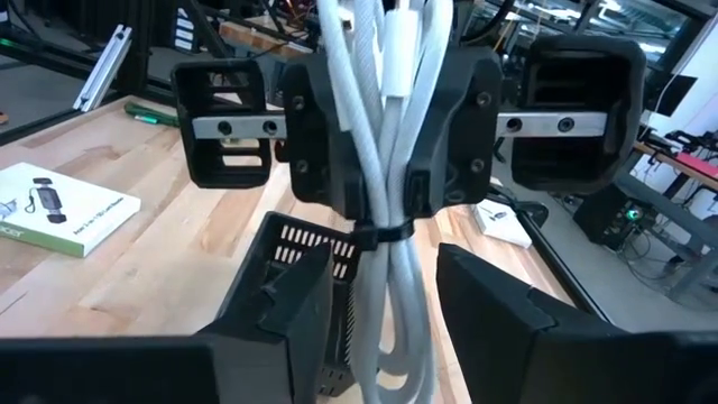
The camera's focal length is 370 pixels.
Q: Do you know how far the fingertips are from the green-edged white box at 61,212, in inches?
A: 13.4 inches
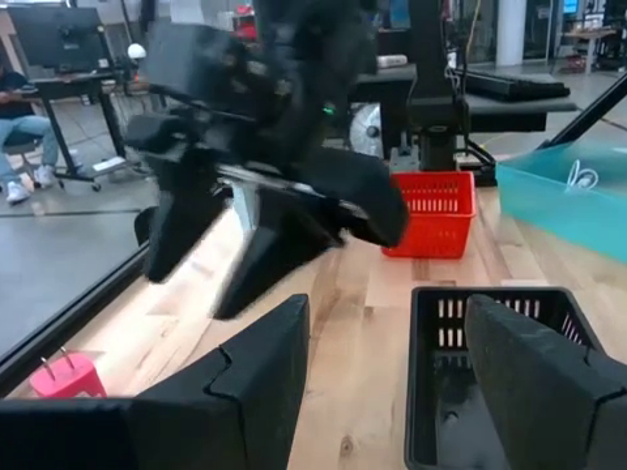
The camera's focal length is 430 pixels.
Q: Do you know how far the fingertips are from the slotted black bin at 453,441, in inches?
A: 7.5 inches
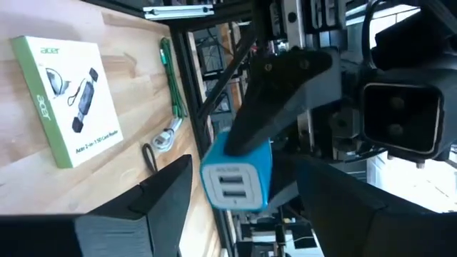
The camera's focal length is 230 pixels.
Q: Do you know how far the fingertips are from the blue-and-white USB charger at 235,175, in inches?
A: 0.3 inches
